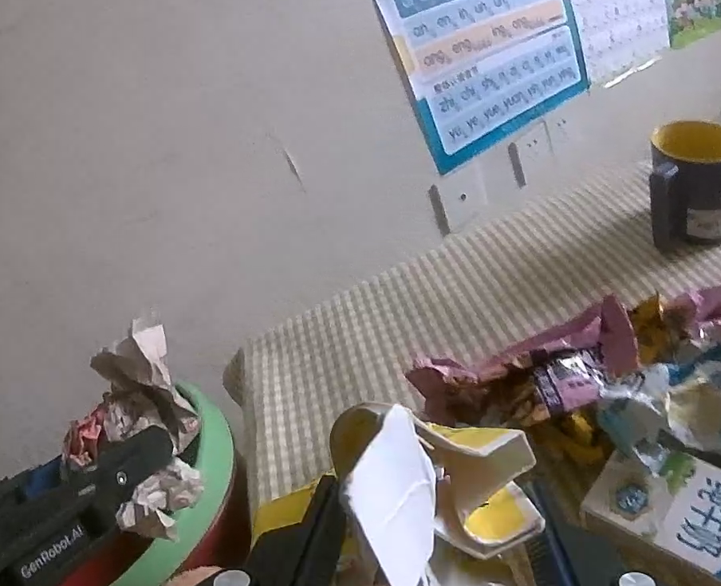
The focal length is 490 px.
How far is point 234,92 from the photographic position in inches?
20.72

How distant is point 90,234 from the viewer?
0.493 meters

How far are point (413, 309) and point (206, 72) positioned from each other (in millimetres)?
359

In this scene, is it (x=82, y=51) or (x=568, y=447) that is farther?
(x=82, y=51)

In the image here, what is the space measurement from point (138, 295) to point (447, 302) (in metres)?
0.369

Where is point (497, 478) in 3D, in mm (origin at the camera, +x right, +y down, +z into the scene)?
(31, 43, 105)

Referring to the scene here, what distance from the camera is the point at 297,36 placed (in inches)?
21.13

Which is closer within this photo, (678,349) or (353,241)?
(678,349)

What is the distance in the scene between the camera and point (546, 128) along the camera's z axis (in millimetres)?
803

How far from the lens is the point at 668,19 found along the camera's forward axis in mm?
879

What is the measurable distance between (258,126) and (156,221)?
0.528 ft

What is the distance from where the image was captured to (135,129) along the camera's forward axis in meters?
0.481

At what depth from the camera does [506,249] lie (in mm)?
433

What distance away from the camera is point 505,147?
76.9cm

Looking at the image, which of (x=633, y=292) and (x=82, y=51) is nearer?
(x=633, y=292)

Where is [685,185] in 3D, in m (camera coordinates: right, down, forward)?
(0.249, -0.095, 0.318)

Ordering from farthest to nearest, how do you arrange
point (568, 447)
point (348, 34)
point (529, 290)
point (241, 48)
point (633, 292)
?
point (348, 34)
point (241, 48)
point (529, 290)
point (633, 292)
point (568, 447)

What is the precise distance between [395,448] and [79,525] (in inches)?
4.25

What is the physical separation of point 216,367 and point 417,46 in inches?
20.21

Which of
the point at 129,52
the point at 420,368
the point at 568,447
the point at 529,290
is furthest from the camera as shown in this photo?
the point at 129,52

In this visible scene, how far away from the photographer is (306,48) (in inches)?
21.61

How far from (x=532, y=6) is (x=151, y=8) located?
23.06 inches

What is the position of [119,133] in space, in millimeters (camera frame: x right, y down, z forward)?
(-267, -181, 473)
